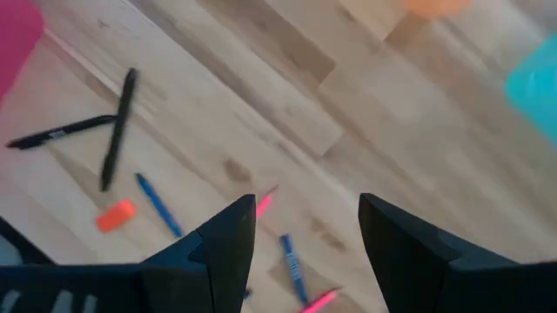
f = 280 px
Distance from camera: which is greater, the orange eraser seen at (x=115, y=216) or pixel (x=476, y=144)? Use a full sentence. Of the orange eraser seen at (x=115, y=216) and pixel (x=476, y=144), the more remote from the camera is the orange eraser seen at (x=115, y=216).
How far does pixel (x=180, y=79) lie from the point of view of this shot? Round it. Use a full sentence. The camera sees pixel (x=180, y=79) at a depth of 12in.
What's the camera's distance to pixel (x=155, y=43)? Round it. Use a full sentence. The depth of pixel (x=155, y=43) is 12in.
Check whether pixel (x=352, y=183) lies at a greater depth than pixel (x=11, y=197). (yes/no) No.
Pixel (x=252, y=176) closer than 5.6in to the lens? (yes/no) No.
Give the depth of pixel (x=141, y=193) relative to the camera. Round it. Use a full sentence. From where the picture was taken, pixel (x=141, y=193) is about 13in away.
